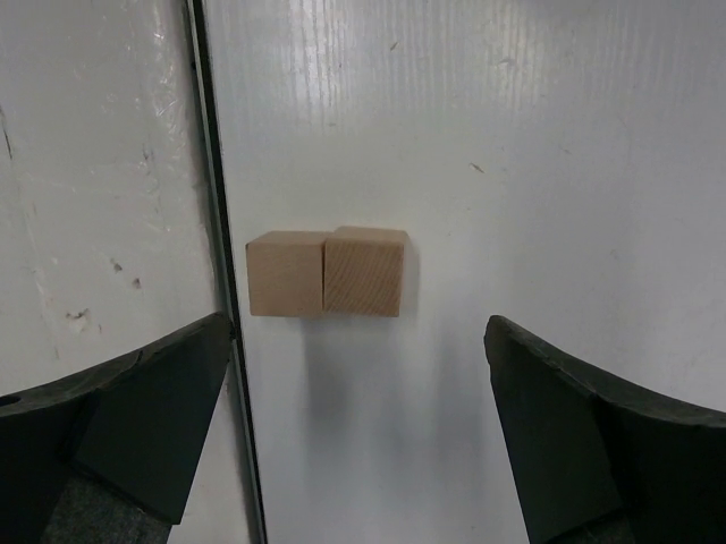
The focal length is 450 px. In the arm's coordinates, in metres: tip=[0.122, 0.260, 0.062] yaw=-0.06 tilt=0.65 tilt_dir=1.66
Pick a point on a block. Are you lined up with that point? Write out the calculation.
Block: at (364, 257)
Spot straight below the gripper: (366, 302)
Gap right in the image ≈ -0.001 m
Gap up in the image ≈ 0.018 m
Image right, in the arm's axes = (cos(yaw), sin(yaw)) = (cos(-0.06), sin(-0.06)) = (0.998, -0.060)
Image up, in the arm's axes = (-sin(yaw), cos(yaw)) = (0.060, 0.998)
Move = gap right × image right + gap up × image up = -0.001 × (0.998, -0.060) + 0.018 × (0.060, 0.998) = (0.000, 0.018) m
Goal = tip + move = (0.122, 0.260) + (0.000, 0.018) = (0.122, 0.278) m
Distance to move = √(0.000² + 0.018²) = 0.018 m
Lined up (within 0.02 m)? 0.018 < 0.02, so yes
